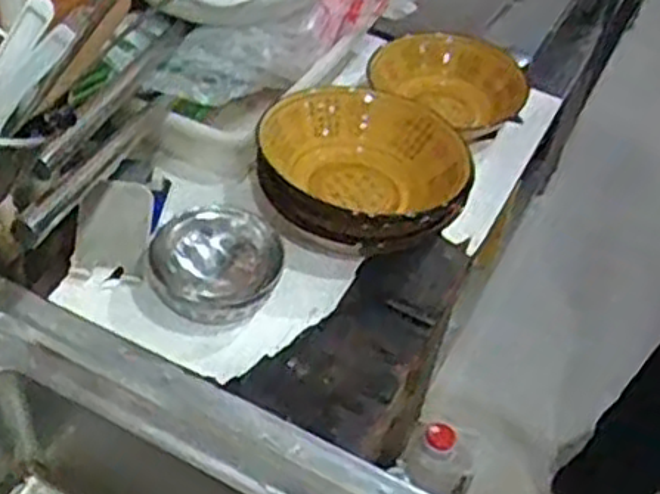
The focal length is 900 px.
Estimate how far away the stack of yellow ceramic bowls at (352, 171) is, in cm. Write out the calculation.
Opposite edges: (256, 171), (475, 171)
Physical size: about 20.7 cm
Size in the image = 475 - 256 = 219 px
Distance from the camera = focal length * physical size / size in the image = 900 * 20.7 / 219 = 85.1 cm
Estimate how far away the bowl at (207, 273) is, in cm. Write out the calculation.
Opposite edges: (146, 260), (284, 260)
Physical size: about 12.4 cm
Size in the image = 284 - 146 = 138 px
Distance from the camera = focal length * physical size / size in the image = 900 * 12.4 / 138 = 80.9 cm
